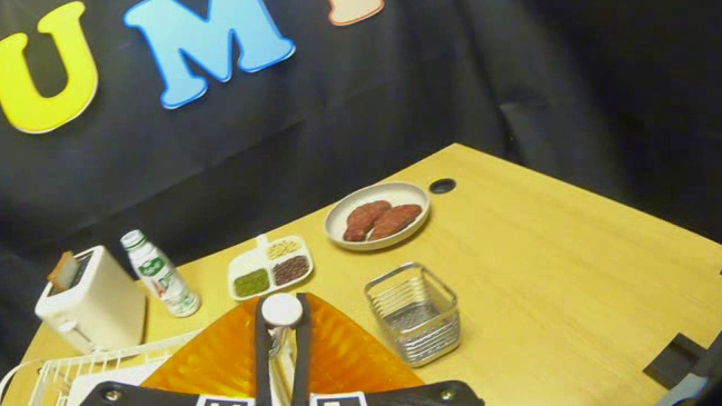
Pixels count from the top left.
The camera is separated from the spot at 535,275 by 412mm.
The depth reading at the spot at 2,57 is 467mm.
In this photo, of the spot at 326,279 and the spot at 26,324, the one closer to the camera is the spot at 326,279.
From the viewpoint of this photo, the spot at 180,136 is 745mm away.
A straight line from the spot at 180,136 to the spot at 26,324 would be 830mm long.
